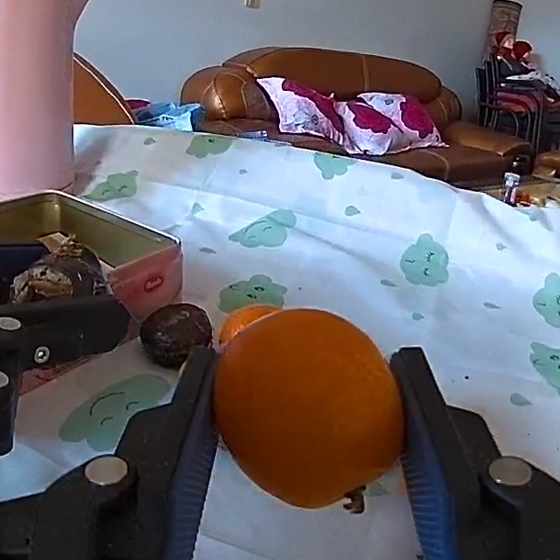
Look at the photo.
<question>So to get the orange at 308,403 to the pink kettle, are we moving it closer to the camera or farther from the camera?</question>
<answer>farther</answer>
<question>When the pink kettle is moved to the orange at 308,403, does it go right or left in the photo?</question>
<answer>right</answer>
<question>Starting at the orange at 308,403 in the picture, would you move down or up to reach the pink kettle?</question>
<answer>up</answer>
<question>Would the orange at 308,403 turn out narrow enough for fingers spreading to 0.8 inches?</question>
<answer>no</answer>
